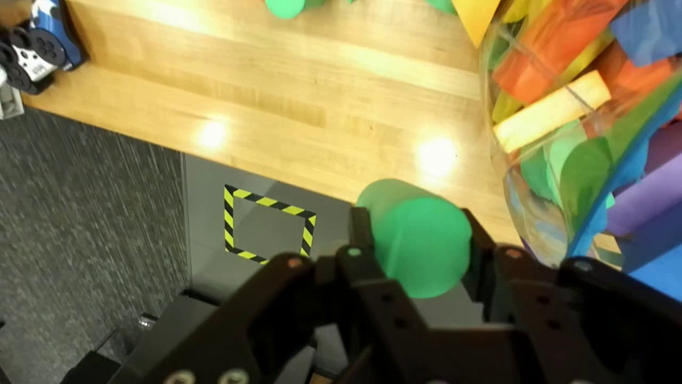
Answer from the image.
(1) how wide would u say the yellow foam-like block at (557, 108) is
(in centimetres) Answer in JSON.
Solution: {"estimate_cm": 2.3}
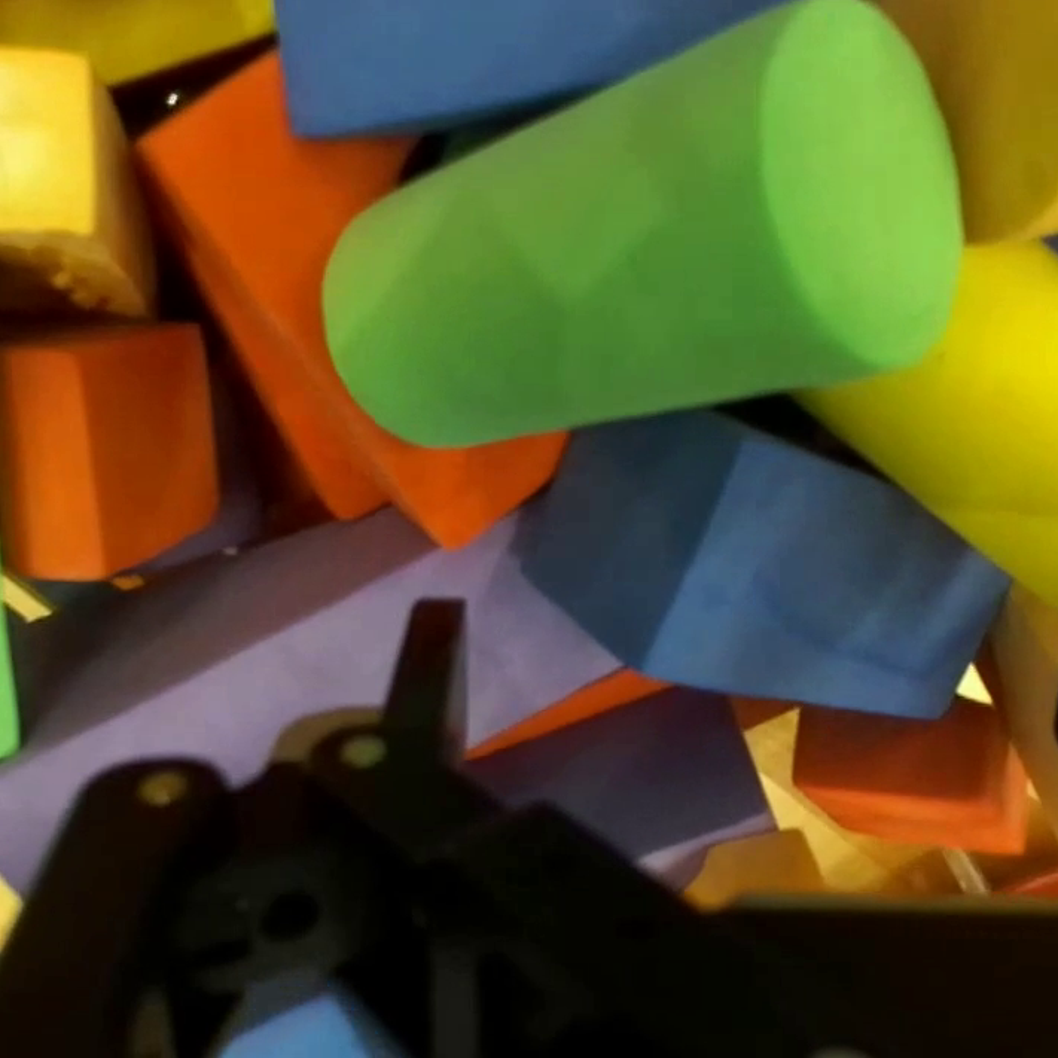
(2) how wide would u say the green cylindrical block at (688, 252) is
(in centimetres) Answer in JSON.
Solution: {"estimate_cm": 3.5}
